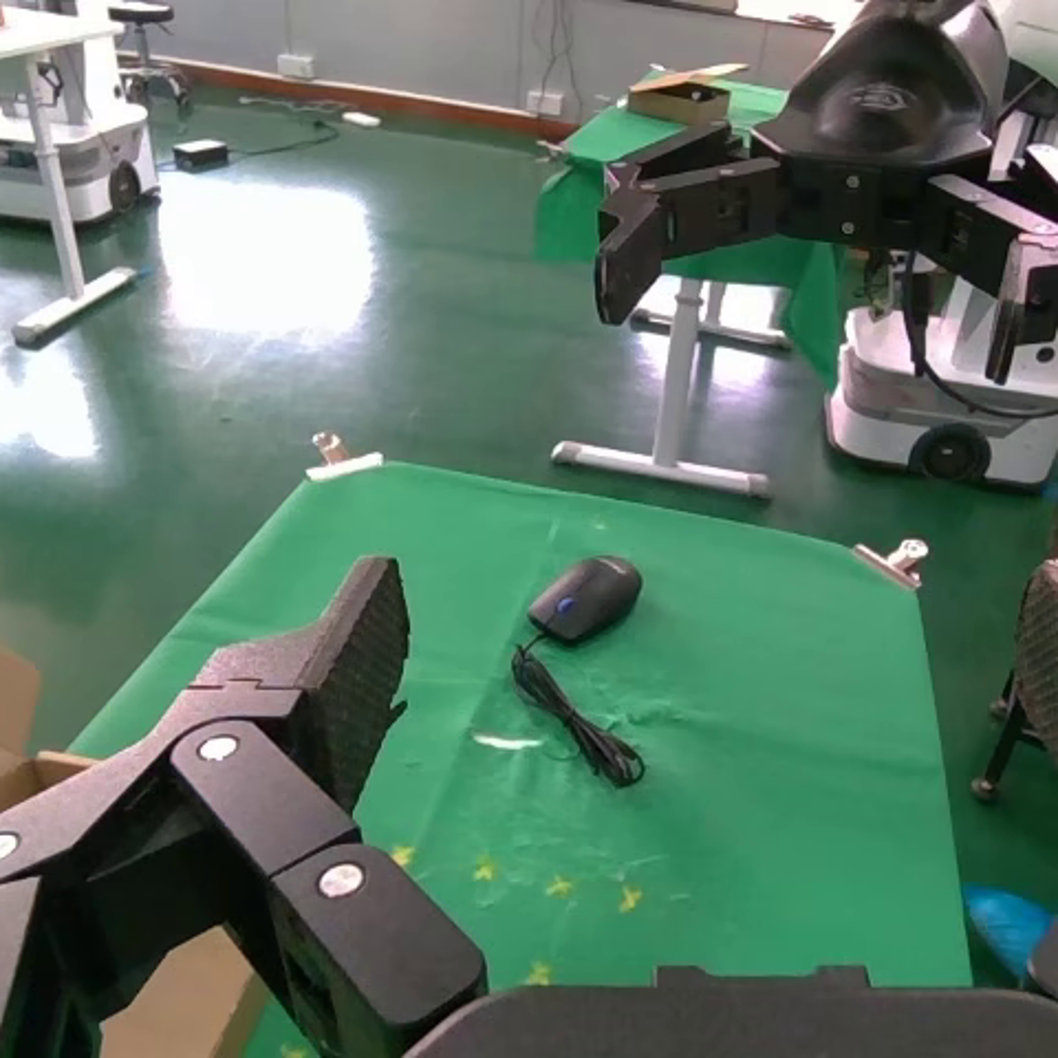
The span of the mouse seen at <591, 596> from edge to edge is 5.7 cm.
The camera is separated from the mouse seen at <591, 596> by 75.7 cm.
